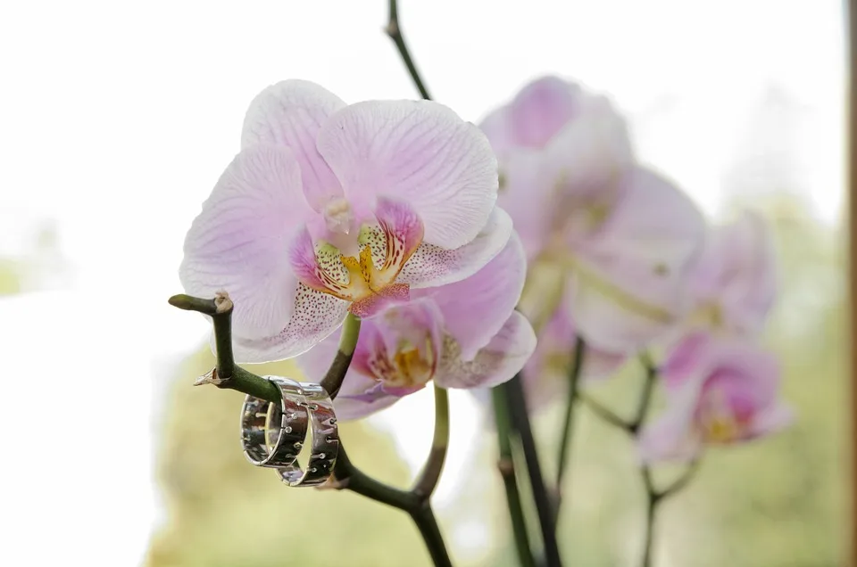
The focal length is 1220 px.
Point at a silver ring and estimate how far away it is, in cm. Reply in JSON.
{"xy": [319, 440], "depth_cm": 25.8}
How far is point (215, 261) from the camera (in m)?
0.276
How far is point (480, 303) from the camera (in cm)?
29.7
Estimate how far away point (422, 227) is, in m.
0.280
